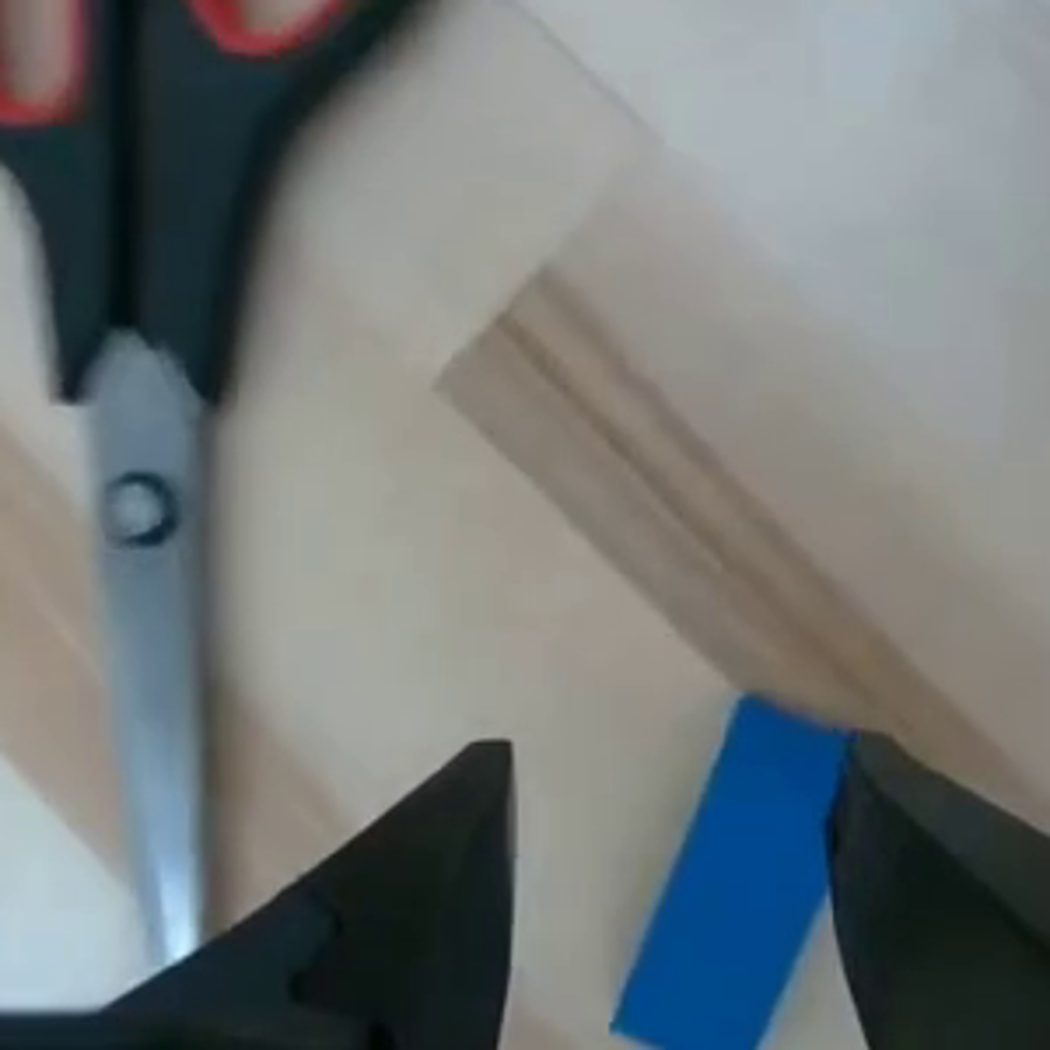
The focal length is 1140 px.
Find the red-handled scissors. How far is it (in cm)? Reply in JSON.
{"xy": [134, 169], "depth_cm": 15.1}
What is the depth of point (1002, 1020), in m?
0.07
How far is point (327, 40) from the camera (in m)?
0.14
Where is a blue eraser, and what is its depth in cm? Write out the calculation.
Pixel: (726, 887)
Edges: (672, 861), (812, 917)
Size in the image = √((812 − 672)² + (917 − 861)²) = 151 px
Physical size ≈ 2.0 cm
Distance from the camera = focal length × physical size / size in the image = 1140 × 2.0 / 151 = 15.1 cm
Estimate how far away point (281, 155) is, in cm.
15.2
